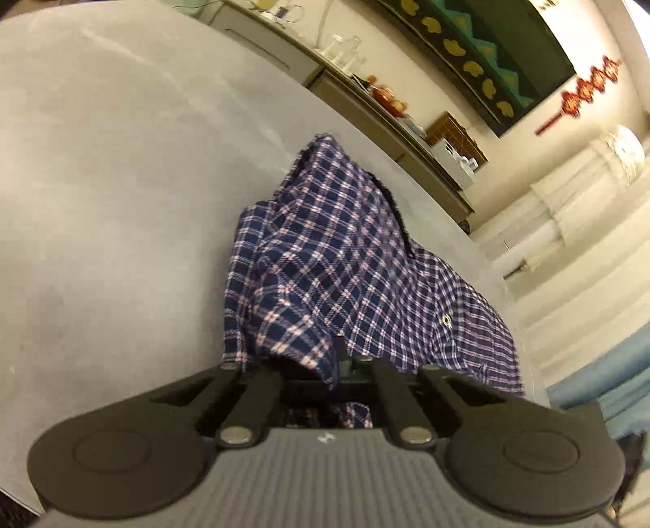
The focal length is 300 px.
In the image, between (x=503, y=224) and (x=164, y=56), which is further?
(x=503, y=224)

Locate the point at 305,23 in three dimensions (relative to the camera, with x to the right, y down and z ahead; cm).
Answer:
(-11.4, -133.2, 117.7)

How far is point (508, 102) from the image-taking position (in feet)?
4.295

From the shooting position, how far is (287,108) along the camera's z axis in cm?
38.4

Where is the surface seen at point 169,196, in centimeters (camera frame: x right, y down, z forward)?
(-9.8, -4.9, 16.6)

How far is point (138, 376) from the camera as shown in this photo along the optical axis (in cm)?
10.4

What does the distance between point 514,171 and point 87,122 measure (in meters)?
2.194

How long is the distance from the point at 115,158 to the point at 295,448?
19.4 centimetres

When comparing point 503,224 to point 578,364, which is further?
point 503,224

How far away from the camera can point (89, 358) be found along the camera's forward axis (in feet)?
0.302

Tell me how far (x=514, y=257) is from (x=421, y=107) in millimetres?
1101

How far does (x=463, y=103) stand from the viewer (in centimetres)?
143.6

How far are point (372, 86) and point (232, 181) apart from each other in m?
1.496

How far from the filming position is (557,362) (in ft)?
4.269

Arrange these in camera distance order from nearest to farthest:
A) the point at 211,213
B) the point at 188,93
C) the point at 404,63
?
the point at 211,213 < the point at 188,93 < the point at 404,63

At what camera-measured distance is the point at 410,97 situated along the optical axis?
1.457 metres

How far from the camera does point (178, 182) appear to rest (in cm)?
17.7
